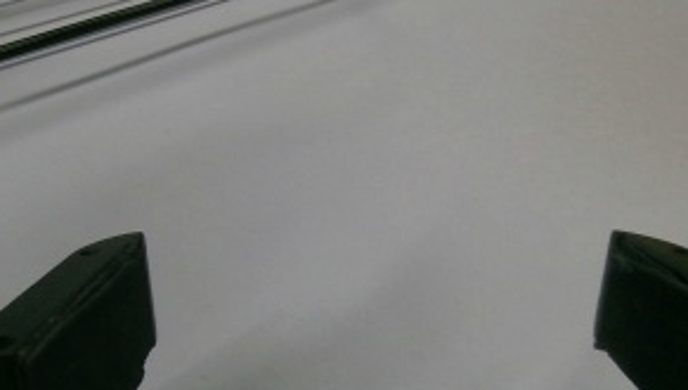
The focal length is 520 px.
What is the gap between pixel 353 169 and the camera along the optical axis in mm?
176

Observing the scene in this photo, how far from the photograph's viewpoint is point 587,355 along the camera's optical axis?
0.145 metres

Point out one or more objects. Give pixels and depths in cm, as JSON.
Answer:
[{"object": "rack", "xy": [57, 15], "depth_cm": 20.4}]

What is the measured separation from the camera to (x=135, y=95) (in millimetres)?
183

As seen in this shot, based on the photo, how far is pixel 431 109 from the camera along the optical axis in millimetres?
202

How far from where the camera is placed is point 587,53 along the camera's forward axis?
24.3cm

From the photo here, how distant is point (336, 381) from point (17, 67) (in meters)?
0.159

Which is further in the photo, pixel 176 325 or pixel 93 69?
pixel 93 69

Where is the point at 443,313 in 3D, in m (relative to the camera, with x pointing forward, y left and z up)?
(0.146, -0.028, -0.034)

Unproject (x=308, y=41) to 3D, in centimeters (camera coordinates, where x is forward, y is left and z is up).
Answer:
(21.7, 1.5, 6.4)

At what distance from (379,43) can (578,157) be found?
3.64 inches

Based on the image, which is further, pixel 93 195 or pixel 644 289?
pixel 93 195

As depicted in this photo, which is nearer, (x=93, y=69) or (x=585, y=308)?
(x=585, y=308)

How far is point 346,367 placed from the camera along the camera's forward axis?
0.132 meters

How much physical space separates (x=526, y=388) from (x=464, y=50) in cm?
14.8

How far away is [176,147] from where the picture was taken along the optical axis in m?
0.170

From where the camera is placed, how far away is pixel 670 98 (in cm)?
23.1

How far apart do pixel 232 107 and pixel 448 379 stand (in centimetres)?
11.7
